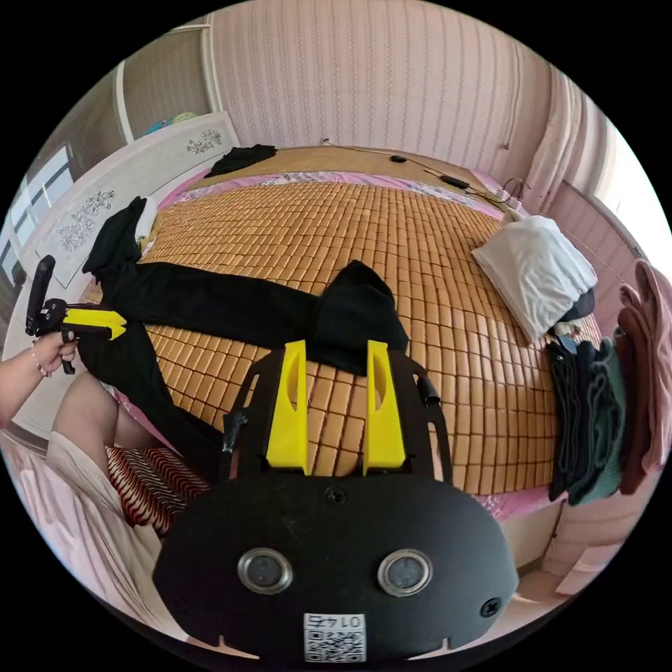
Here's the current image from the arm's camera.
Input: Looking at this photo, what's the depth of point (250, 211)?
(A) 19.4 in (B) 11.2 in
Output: A
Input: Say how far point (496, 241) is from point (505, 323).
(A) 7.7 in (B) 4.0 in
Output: A
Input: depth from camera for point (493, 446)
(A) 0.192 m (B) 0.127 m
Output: A
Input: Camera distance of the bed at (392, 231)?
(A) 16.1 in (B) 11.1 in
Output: A
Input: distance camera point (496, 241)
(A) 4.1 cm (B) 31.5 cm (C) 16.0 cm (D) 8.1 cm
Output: B
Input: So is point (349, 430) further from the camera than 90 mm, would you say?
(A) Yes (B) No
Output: A
